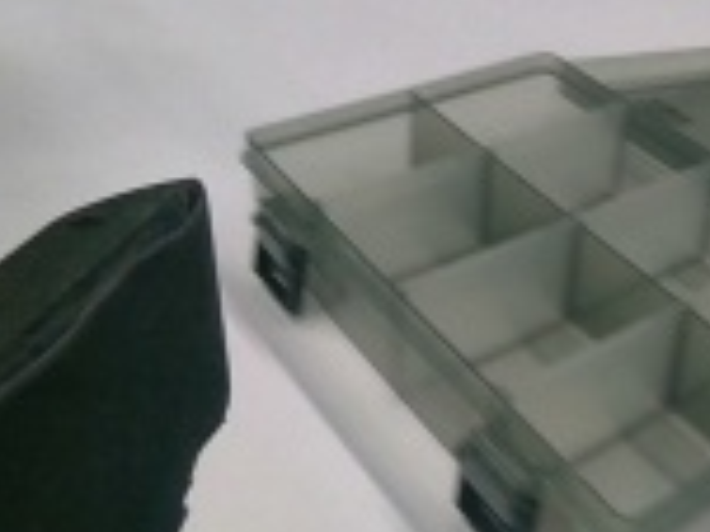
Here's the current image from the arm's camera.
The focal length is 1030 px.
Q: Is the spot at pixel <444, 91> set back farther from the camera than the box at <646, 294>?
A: yes
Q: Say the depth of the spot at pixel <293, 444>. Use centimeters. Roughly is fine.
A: 30 centimeters
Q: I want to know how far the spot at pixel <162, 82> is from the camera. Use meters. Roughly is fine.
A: 0.47 meters
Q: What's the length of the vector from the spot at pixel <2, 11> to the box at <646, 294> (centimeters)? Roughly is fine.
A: 37 centimeters
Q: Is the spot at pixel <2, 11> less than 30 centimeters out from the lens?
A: no
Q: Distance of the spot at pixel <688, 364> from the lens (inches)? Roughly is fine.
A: 11 inches
